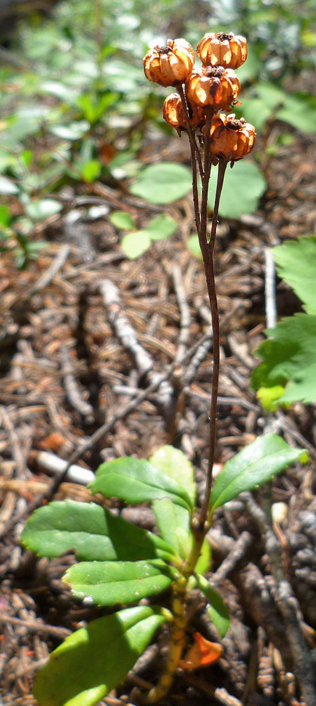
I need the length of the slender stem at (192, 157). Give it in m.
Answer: It's about 0.019 m long.
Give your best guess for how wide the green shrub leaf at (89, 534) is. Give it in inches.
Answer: 0.4 in or so.
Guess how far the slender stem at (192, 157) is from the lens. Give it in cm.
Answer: Its depth is about 7.3 cm.
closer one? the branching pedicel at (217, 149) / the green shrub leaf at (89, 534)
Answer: the branching pedicel
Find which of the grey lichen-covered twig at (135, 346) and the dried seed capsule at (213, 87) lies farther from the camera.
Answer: The grey lichen-covered twig, I'd say.
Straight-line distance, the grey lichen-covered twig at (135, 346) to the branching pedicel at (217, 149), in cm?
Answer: Roughly 9.2 cm.
